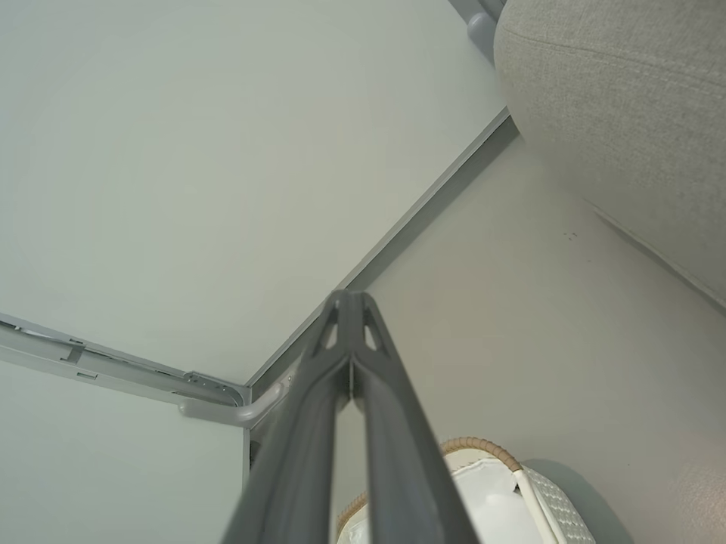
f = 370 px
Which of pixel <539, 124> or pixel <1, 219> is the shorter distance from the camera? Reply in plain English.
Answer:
Pixel <539, 124> is nearer.
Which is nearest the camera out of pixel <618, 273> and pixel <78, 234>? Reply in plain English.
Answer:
Pixel <618, 273> is closer to the camera.
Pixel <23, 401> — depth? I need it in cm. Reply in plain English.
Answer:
I'd say 59.4 centimetres.
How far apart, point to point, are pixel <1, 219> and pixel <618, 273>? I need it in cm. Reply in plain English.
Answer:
Looks like 95.6 centimetres.
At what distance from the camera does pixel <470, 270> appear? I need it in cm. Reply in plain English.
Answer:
Its depth is about 68.2 centimetres.
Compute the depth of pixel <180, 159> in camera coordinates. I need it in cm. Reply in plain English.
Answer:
Pixel <180, 159> sits about 60.2 centimetres away.
